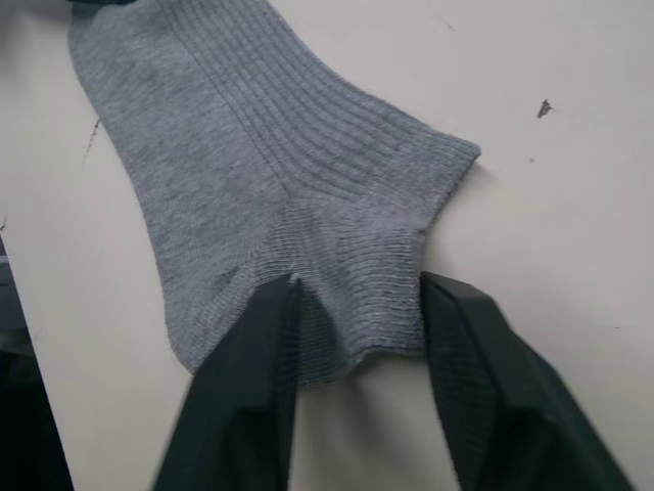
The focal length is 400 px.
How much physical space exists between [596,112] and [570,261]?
0.048 meters

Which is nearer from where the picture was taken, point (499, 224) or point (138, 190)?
point (499, 224)

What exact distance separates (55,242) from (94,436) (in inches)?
2.45

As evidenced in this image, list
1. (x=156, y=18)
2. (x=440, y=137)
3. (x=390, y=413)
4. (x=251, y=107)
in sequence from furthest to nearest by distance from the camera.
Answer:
(x=156, y=18) > (x=251, y=107) > (x=440, y=137) > (x=390, y=413)

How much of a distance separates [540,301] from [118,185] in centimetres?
13.0

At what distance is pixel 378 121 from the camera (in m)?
0.116

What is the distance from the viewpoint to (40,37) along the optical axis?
172 millimetres

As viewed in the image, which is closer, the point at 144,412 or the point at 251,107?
the point at 144,412

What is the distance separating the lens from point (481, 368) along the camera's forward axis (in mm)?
63

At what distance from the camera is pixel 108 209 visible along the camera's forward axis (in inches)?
5.04

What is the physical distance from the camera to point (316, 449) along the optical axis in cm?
9.1

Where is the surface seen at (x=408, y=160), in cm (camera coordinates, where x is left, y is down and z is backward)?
(-2.3, -2.3, -11.0)

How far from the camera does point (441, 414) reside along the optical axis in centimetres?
8.1

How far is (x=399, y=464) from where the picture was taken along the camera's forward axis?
0.086 m

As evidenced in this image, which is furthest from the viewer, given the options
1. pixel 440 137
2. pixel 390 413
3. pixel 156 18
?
pixel 156 18

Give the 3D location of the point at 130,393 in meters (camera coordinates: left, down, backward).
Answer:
(0.051, 0.039, -0.103)

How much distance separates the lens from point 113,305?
0.114 metres

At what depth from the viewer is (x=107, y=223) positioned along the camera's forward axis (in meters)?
0.125

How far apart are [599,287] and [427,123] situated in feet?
0.206

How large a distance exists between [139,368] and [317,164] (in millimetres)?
74

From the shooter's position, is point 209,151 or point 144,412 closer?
point 144,412

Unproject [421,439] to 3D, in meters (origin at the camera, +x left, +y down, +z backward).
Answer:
(-0.021, 0.043, -0.087)

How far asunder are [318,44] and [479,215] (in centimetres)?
8.4
